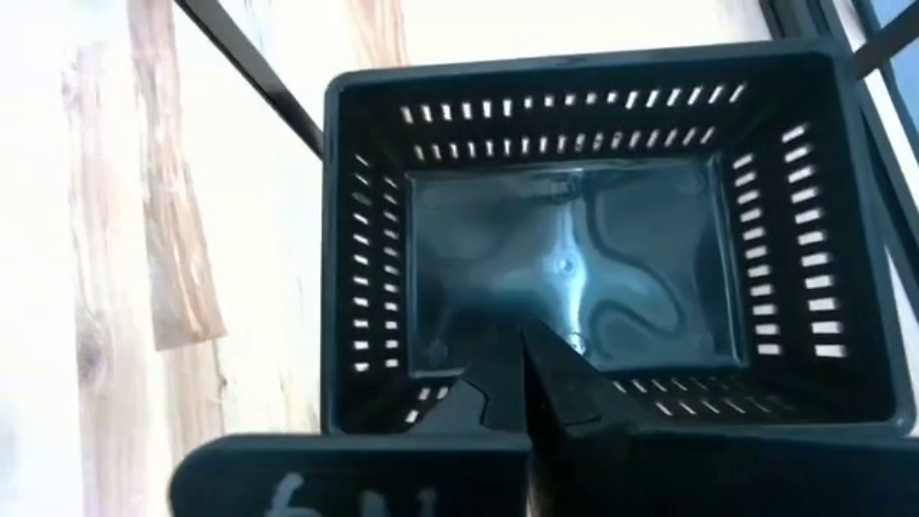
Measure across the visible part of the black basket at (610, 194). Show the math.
Actual size ~ 15.9 cm
Edges: (323, 237), (876, 236)
Apparent size = sqrt((876 - 323)**2 + (237 - 236)**2) = 553 px
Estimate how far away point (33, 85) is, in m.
0.281
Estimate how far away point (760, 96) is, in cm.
15.8
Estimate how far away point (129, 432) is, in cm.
23.8
